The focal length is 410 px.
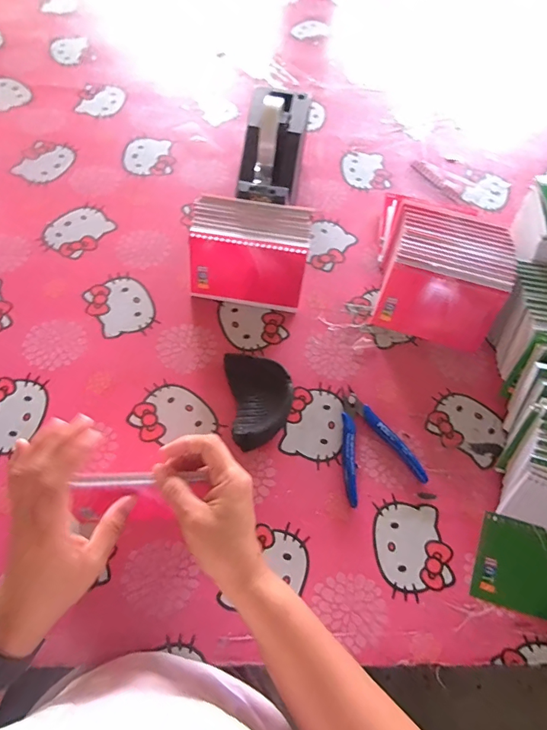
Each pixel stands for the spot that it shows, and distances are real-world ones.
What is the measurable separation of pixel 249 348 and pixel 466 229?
0.297 m

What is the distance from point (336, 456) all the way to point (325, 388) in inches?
3.06

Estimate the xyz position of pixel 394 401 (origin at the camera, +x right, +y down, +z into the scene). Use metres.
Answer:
(0.136, 0.041, 0.467)

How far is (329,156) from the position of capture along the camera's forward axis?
0.628m

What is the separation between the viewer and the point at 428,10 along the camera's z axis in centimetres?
85.9

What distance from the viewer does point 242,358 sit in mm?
451

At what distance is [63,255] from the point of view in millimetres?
516

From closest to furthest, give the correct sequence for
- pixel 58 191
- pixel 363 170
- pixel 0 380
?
1. pixel 0 380
2. pixel 58 191
3. pixel 363 170

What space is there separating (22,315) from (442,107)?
726 mm

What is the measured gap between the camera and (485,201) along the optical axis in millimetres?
609

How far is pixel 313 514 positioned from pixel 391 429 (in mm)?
126

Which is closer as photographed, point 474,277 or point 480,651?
point 480,651

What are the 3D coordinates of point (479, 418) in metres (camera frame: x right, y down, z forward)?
(0.230, 0.060, 0.466)

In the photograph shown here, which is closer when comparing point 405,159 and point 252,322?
point 252,322

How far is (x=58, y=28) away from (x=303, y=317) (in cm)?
70.0

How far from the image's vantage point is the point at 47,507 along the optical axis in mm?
276

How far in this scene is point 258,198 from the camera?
46.6 centimetres

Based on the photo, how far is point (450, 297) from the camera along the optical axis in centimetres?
47.4

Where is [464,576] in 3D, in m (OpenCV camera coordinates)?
(0.182, 0.201, 0.397)

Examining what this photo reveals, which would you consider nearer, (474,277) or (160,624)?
(160,624)

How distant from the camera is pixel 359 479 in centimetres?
42.8

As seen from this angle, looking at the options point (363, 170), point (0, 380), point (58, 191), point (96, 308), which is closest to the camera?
point (0, 380)

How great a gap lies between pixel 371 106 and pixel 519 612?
724mm
